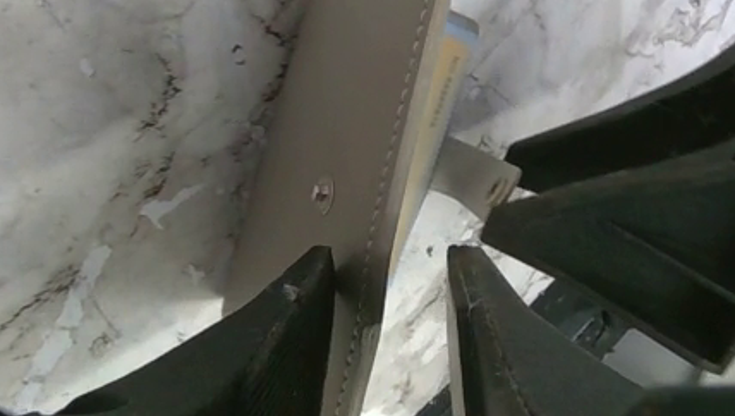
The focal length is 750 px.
Q1. Measure the straight-line distance from the card holder at pixel <354, 90> to the surface at <188, 165>. [cm] Answer in JSON.
A1. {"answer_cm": 5.6}

Q2. Distance of the card holder at pixel <354, 90> from the lens? [cm] Answer in JSON.
A2. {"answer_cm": 16.5}

Q3. What's the distance between the surface at <344, 86> and the surface at <414, 19>? [cm] Answer in JSON.
A3. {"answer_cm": 2.9}

